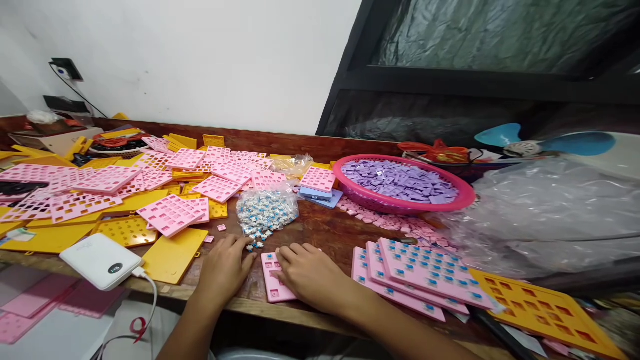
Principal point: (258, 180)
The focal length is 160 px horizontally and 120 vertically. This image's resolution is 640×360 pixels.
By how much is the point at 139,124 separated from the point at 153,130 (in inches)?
3.17

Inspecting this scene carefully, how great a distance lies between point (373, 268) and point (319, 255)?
13.1cm

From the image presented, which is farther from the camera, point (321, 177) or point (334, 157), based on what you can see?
point (334, 157)

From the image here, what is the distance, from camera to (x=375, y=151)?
668 mm

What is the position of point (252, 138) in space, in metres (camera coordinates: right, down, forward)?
(-0.029, -0.255, 0.726)

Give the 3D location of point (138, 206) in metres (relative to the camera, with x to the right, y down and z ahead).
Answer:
(-0.338, 0.095, 0.444)

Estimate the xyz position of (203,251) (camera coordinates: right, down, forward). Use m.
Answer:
(-0.123, 0.212, 0.356)

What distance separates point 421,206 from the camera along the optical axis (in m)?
0.404

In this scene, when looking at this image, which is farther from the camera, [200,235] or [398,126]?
[398,126]

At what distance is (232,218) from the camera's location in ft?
1.490

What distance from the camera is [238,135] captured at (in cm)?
73.0

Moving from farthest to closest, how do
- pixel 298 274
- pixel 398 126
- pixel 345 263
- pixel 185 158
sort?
pixel 398 126
pixel 185 158
pixel 345 263
pixel 298 274

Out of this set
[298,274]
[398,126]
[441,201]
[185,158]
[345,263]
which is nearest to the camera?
[298,274]

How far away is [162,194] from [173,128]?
49.3 centimetres

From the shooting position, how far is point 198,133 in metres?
0.765

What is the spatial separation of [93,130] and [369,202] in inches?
47.06

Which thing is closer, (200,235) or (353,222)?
(200,235)

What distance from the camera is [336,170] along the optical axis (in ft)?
1.687

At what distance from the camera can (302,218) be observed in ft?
1.525

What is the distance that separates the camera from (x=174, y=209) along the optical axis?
0.406m

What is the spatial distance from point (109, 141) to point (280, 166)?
71.9cm

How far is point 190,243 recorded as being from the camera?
1.198ft

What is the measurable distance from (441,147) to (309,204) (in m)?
0.632
